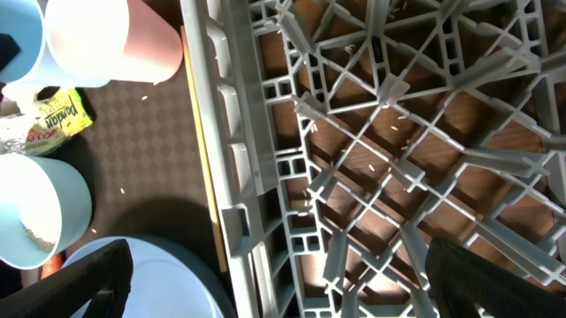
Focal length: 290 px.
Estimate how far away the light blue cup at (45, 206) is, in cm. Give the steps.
Real span: about 11.0 cm
Endpoints: (45, 158), (45, 261)
Apparent span = 261 - 158 = 103 px
Distance from the camera = focal length * real span / apparent span = 290 * 11.0 / 103 = 31.0 cm
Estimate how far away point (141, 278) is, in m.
0.31
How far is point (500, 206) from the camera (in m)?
0.21
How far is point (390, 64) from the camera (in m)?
0.22
